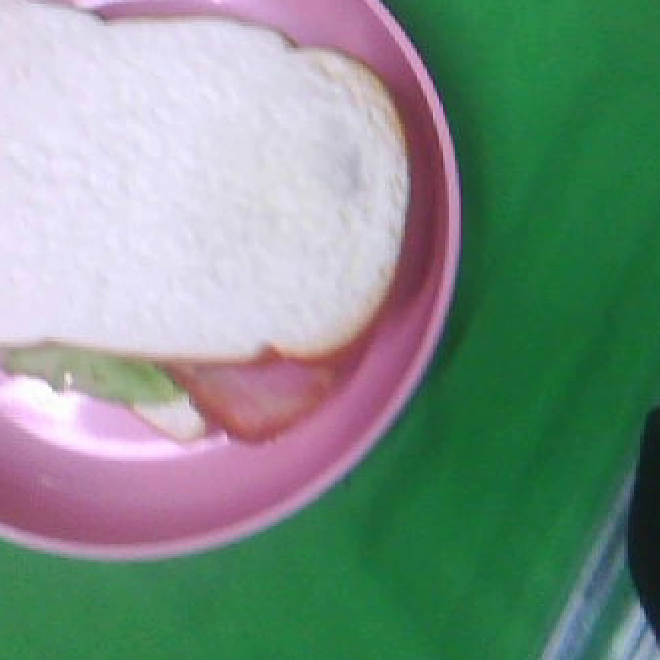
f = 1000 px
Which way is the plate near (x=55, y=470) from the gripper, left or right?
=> left
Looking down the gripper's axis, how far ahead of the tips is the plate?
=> 6.8 in
